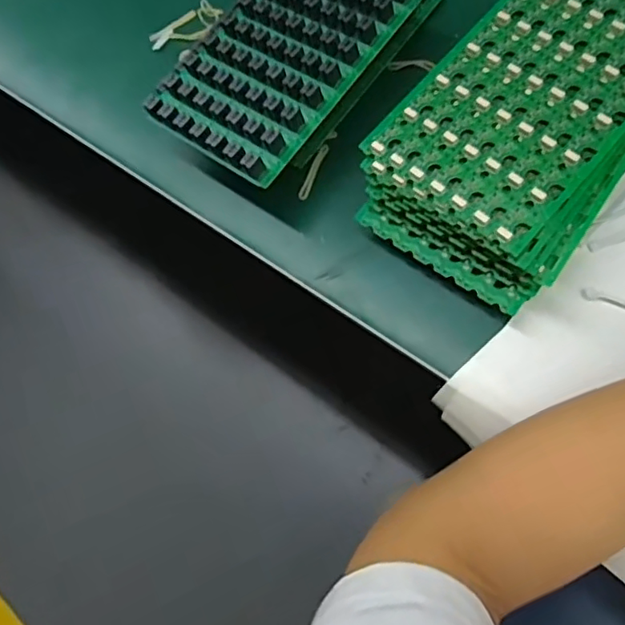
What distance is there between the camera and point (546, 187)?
1.045 feet

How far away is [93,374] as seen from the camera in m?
1.284

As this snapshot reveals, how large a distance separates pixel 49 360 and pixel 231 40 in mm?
1068

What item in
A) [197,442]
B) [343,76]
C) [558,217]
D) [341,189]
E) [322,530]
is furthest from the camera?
[197,442]

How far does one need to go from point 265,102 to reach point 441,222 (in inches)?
5.84

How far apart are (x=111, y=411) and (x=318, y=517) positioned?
0.483m

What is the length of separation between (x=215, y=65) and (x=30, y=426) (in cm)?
107.6

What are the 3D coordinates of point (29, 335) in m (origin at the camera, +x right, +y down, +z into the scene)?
(-0.612, 0.044, 1.345)

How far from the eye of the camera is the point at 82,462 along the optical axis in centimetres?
123.3

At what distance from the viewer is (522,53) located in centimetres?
35.0

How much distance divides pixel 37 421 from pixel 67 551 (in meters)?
0.268

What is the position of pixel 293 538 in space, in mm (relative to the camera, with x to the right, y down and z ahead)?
(-29, 401, 1087)

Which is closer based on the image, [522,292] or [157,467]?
[522,292]

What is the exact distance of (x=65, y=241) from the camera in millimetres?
1357

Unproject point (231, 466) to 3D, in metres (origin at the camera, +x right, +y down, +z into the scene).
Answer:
(-0.150, 0.292, 1.165)

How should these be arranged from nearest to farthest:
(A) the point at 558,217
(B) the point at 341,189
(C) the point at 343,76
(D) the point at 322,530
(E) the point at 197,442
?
(A) the point at 558,217 → (C) the point at 343,76 → (B) the point at 341,189 → (D) the point at 322,530 → (E) the point at 197,442

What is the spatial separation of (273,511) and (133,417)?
1.153ft

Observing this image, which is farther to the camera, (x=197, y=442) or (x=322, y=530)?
(x=197, y=442)

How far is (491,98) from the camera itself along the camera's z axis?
0.345 metres

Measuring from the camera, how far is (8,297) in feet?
4.545

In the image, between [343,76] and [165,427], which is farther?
[165,427]

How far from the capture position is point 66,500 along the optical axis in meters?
1.213

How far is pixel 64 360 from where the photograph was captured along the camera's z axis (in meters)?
1.305
